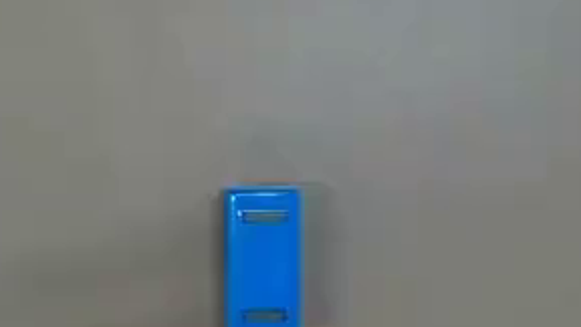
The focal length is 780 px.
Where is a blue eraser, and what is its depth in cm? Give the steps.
Pixel: (263, 214)
Edges: (226, 262), (299, 262)
Span in the image = 299 − 226 = 73 px
Real span ≈ 5.2 cm
Depth = focal length × real span / span in the image = 780 × 5.2 / 73 = 55.6 cm
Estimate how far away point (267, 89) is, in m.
0.58
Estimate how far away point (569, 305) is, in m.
0.59
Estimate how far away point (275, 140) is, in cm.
58.0
